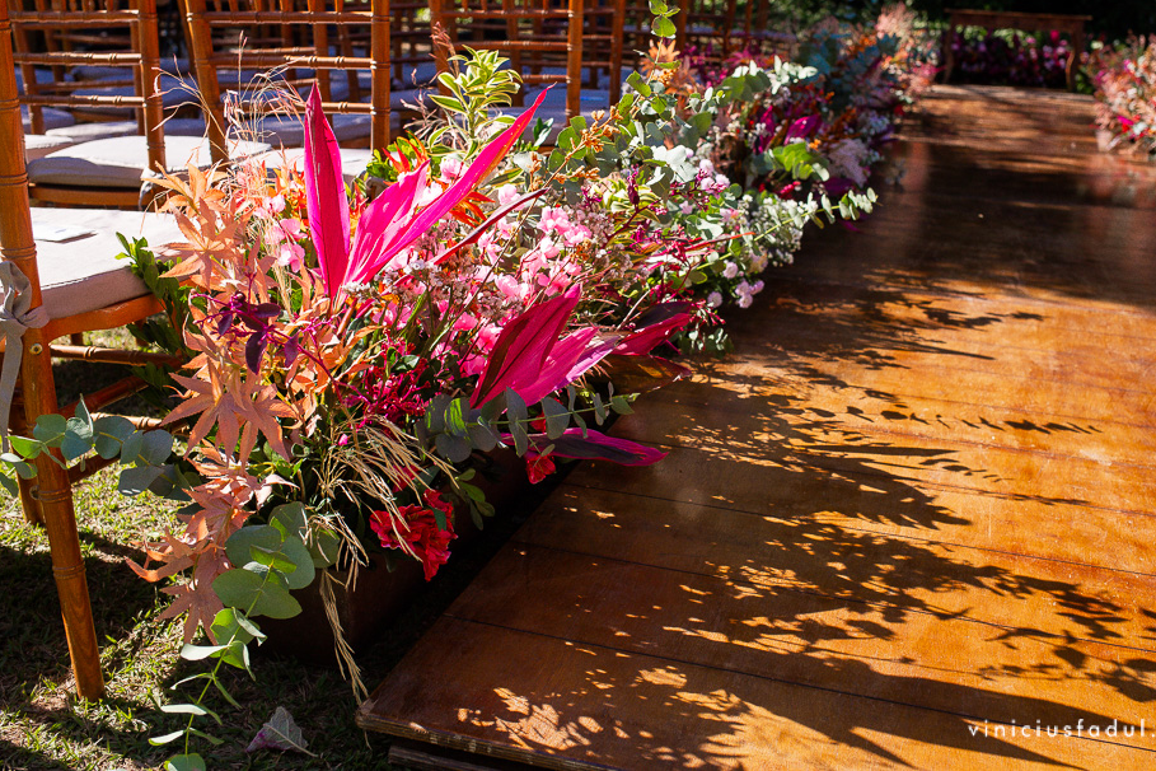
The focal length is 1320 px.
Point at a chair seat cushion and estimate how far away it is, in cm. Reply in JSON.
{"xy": [126, 160], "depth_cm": 235.6}
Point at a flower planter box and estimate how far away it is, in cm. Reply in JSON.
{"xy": [380, 584], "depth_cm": 166.3}
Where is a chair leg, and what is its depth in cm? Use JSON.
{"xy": [60, 527], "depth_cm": 156.1}
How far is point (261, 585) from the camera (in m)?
1.35
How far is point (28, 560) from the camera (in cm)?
186.4
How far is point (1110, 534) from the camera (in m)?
1.84
